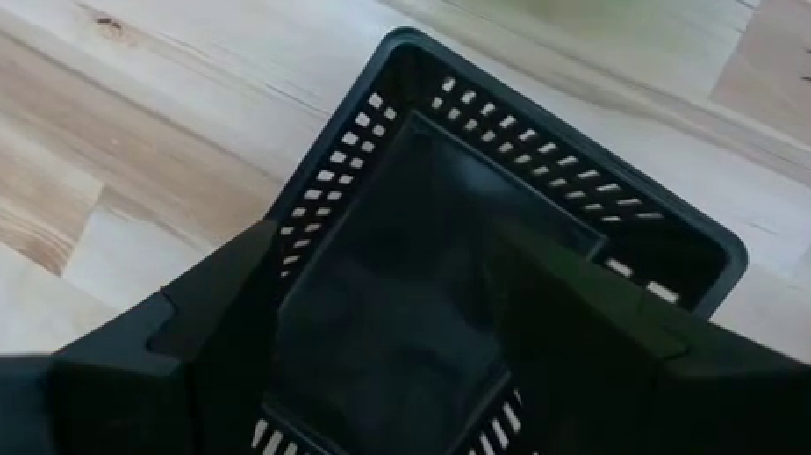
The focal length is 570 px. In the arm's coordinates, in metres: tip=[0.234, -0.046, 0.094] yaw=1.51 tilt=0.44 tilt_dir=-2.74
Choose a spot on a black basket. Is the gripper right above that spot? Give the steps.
Black basket: pixel (439, 160)
Going straight down, the gripper lands at: (417, 209)
Gap right in the picture ≈ 0.008 m
Gap up in the picture ≈ 0.018 m
Picture right, in the arm's axes = (cos(yaw), sin(yaw)) = (cos(1.51), sin(1.51)) = (0.061, 0.998)
Picture up, in the arm's axes = (-sin(yaw), cos(yaw)) = (-0.998, 0.061)
Move = gap right × picture right + gap up × picture up = 0.008 × (0.061, 0.998) + 0.018 × (-0.998, 0.061) = (-0.017, 0.009) m
Target = tip + move = (0.234, -0.046) + (-0.017, 0.009) = (0.217, -0.037) m
Length of the move = √((-0.017)² + 0.009²) = 0.019 m
Lined up (within 0.02 m)? 0.019 < 0.02, so yes
